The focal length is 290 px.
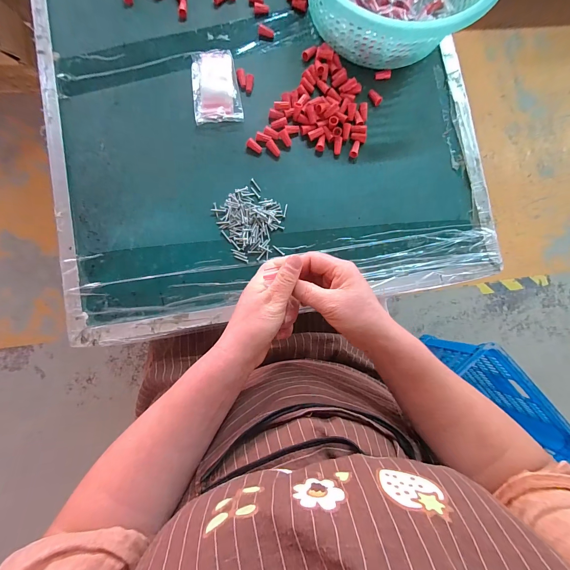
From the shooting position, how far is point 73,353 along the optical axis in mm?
1084

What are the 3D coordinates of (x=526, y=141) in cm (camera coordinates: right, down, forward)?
(106.2, -63.1, 127.6)

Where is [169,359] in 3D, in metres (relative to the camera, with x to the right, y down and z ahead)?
(-0.164, 0.107, 0.414)

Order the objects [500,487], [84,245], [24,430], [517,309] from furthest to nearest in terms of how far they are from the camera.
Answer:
1. [517,309]
2. [24,430]
3. [84,245]
4. [500,487]

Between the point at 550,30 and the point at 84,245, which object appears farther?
the point at 550,30

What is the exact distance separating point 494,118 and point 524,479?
1.580m

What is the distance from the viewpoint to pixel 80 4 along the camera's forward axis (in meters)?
0.426

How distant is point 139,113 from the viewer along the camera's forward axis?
0.412 metres

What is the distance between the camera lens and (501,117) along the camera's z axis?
4.246ft

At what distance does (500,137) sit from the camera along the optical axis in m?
1.288

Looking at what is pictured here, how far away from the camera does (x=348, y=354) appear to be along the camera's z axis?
41.6 cm

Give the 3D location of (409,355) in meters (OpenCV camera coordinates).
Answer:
(0.123, 0.069, 0.287)

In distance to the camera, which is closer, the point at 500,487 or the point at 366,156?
the point at 500,487

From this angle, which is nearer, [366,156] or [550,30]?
[366,156]

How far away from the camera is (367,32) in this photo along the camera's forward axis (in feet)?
1.206

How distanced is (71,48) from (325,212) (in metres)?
0.435

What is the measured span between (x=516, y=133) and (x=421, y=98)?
1.229 m

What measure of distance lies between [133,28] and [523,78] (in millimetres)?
1688

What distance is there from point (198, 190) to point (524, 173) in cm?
152.0

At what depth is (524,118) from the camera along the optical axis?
1273 mm

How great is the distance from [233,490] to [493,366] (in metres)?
1.029

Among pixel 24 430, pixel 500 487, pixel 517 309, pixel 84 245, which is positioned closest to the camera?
pixel 500 487

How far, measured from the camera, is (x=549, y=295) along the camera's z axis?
4.126 feet
